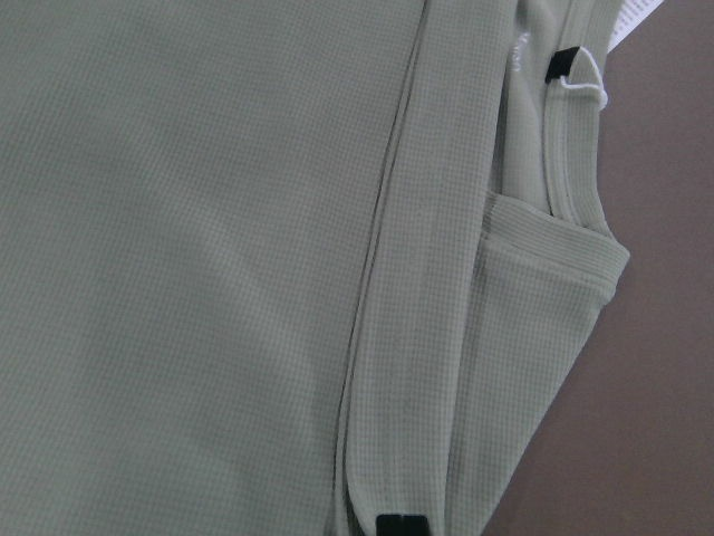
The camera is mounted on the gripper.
What's the straight distance from the spot at (366, 403) over to the spot at (307, 486) (centimetres)? Just the number. -> 3.5
camera to the spot at (662, 261) distance pls
I need it in centimetres. Just the number. -> 23.0
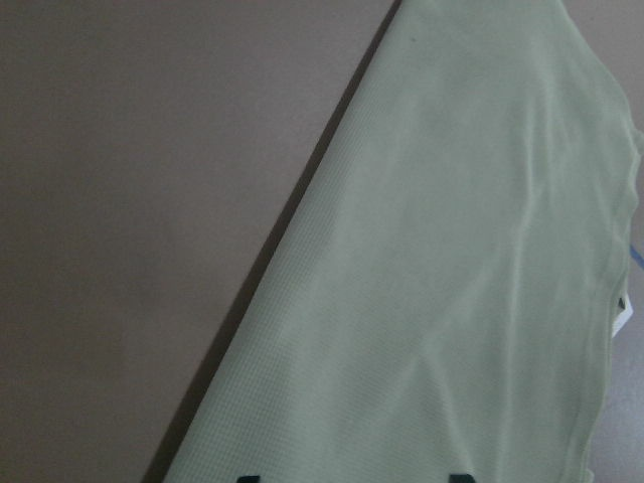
What's the straight distance from the spot at (201, 409) over to the spot at (136, 371) (centimetres)? Just the number. -> 3.7
camera to the spot at (547, 312) distance pls
I need it in centimetres. Just the number. -> 40.1
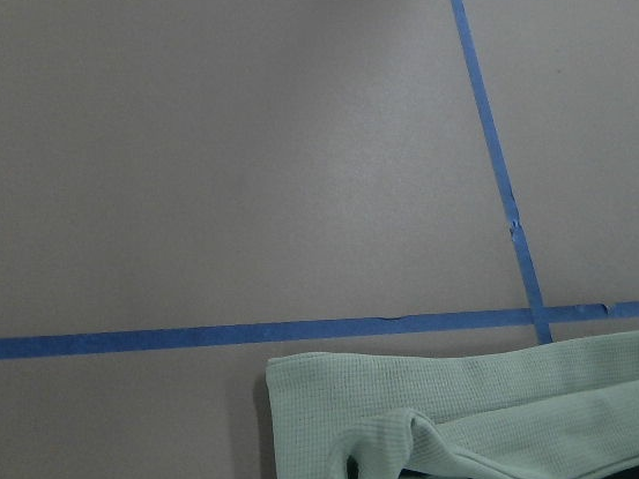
What's the straight distance from the spot at (577, 90) over to the spot at (606, 207) (centimetres)? Just the number. -> 9.7
camera to the spot at (557, 236) distance pls
I need it in centimetres. Just the number. -> 34.6
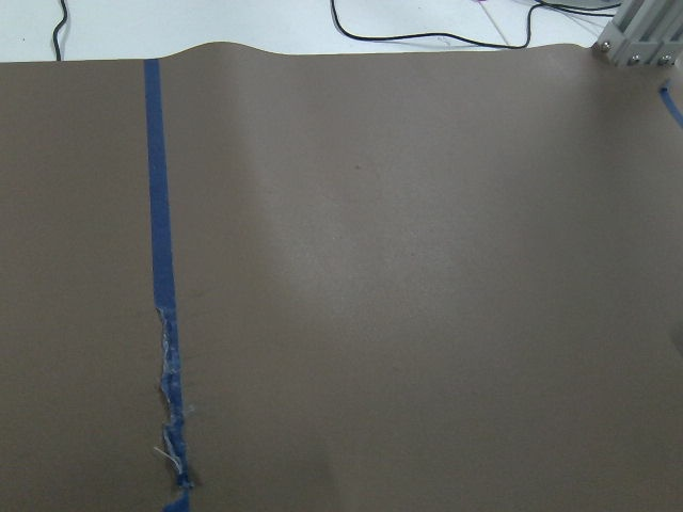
What's the straight distance from the spot at (187, 77) over to the spot at (287, 20) (centimetres)? Just the number. -> 28.7
camera to the spot at (194, 461) distance pls
I need it in centimetres. Just the number. -> 21.0
